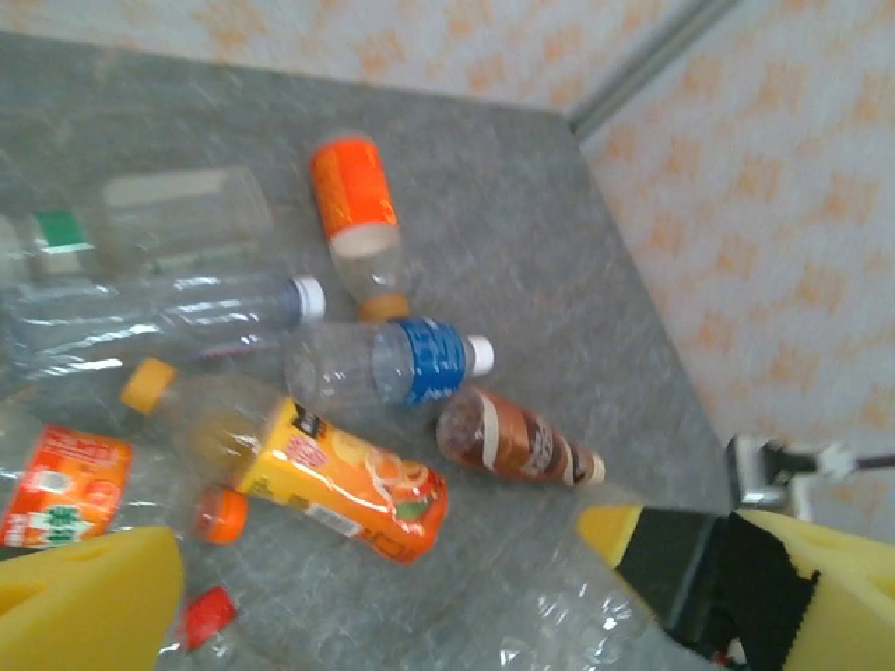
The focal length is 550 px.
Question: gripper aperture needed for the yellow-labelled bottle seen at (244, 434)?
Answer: 56 mm.

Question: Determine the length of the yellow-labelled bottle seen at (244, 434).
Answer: 201 mm.

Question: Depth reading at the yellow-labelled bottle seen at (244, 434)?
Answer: 308 mm.

